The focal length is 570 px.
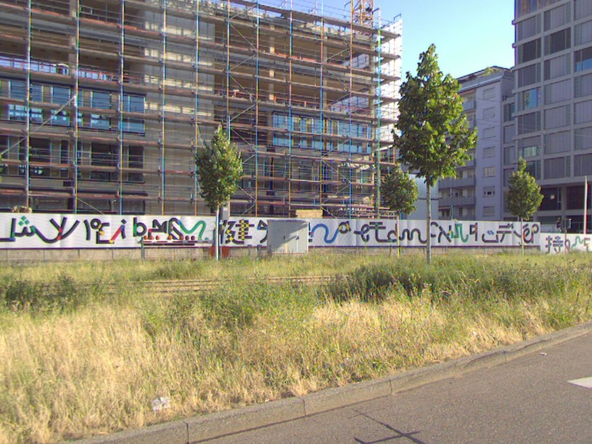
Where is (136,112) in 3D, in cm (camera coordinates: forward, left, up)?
(4386, 1200, 798)

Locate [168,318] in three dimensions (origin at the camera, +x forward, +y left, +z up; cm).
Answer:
(758, 166, -122)

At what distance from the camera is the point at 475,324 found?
25.0ft

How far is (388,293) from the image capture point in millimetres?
9531

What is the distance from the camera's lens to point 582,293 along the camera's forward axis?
11.7m

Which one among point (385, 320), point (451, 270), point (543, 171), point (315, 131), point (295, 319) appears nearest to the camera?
point (295, 319)

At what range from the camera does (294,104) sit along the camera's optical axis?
164 feet

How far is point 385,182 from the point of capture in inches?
1222

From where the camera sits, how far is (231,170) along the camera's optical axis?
25.9 m

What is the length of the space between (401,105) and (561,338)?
674 cm

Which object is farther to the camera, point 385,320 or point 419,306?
point 419,306

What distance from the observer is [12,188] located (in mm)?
40389

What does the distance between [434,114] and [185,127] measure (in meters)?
36.7

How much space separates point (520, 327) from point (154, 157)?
4086 centimetres

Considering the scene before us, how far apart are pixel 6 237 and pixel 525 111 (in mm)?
64818

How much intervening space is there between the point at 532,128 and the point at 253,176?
43.2 metres

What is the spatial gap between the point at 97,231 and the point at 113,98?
39.2 ft

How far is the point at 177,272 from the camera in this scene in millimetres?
20118

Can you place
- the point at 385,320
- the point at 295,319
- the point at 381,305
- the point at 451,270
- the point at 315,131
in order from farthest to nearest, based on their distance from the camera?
1. the point at 315,131
2. the point at 451,270
3. the point at 381,305
4. the point at 385,320
5. the point at 295,319

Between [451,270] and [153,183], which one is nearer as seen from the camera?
[451,270]

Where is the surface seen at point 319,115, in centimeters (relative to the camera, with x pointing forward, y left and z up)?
(5418, -224, 972)

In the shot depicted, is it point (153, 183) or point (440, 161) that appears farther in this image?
point (153, 183)

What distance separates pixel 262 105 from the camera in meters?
50.1
